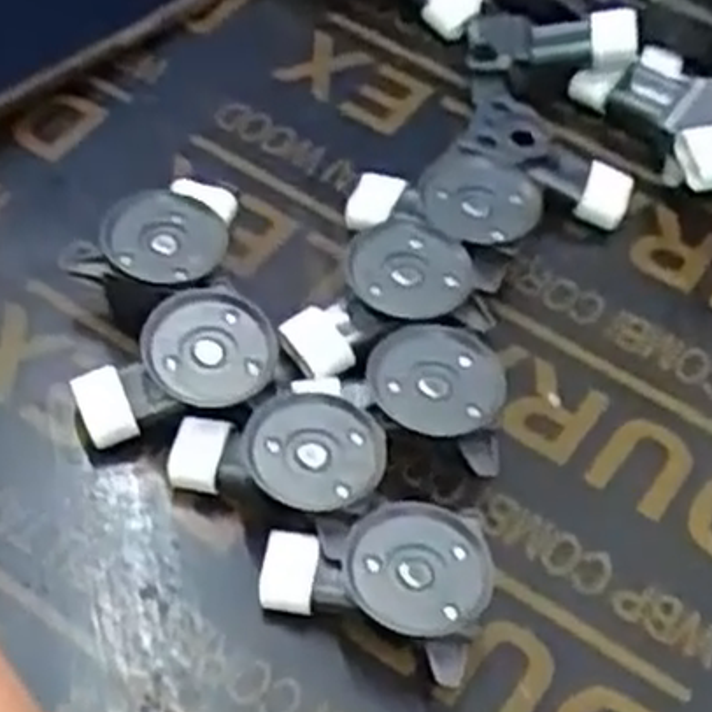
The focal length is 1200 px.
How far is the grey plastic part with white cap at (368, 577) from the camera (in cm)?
36.7
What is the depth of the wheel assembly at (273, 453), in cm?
38.7
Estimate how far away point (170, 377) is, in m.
0.38
